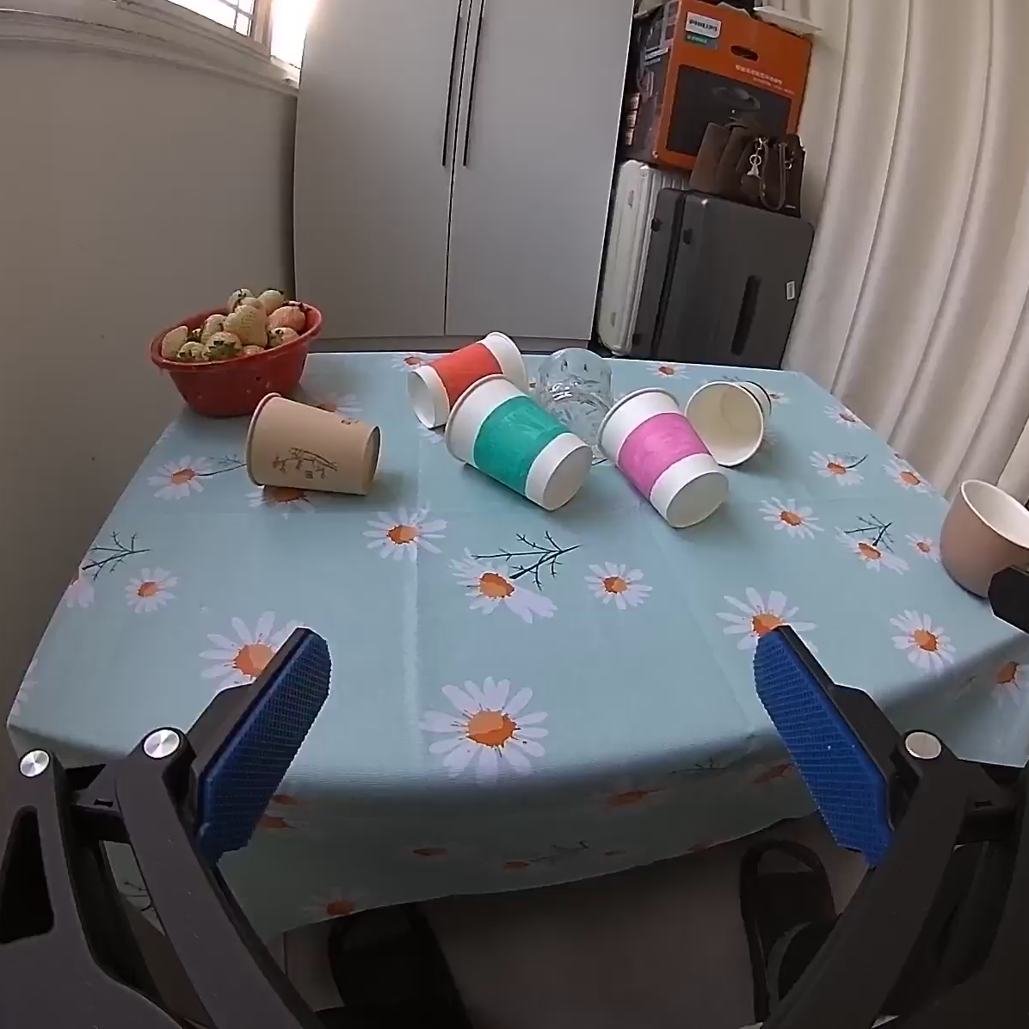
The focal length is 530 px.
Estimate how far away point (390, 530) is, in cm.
35.0
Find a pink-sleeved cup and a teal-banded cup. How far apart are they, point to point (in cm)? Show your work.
Pink-sleeved cup: pixel (650, 440), depth ~ 38.0 cm
Teal-banded cup: pixel (502, 433), depth ~ 36.7 cm
Offset across the image ~ 10.6 cm
Depth offset = 38.0 - 36.7 = 1.3 cm
Distance = sqrt(offset across the image**2 + depth offset**2) = sqrt(10.6**2 + 1.3**2) = 10.7 cm
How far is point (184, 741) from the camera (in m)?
0.061
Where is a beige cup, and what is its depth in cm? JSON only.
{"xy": [296, 444], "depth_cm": 33.6}
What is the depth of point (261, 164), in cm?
107.8
